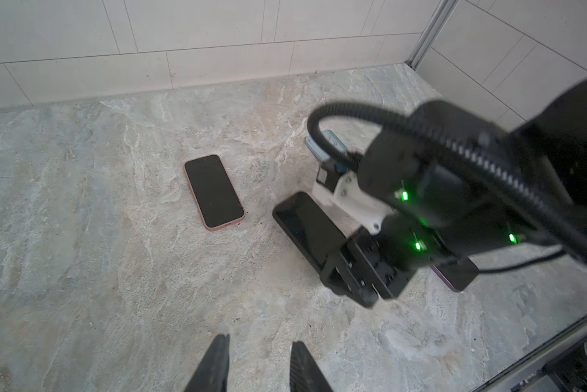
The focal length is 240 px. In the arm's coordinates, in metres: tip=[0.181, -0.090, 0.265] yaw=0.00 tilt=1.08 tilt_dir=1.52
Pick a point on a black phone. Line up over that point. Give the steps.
Black phone: at (300, 225)
Going straight down, the gripper lands at: (234, 377)
Gap right in the picture ≈ 0.101 m
Gap up in the picture ≈ 0.200 m
Picture right, in the arm's axes = (cos(yaw), sin(yaw)) = (cos(0.00), sin(0.00)) = (1.000, 0.000)
Picture up, in the arm's axes = (-sin(yaw), cos(yaw)) = (0.000, 1.000)
Move = gap right · picture right + gap up · picture up = 0.101 · (1.000, 0.000) + 0.200 · (0.000, 1.000) = (0.101, 0.200) m
Goal = tip + move = (0.181, -0.090) + (0.101, 0.200) = (0.282, 0.110) m
Length of the move = √(0.101² + 0.200²) = 0.224 m
Lined up before moving (within 0.02 m)? 0.224 ≥ 0.02, so no
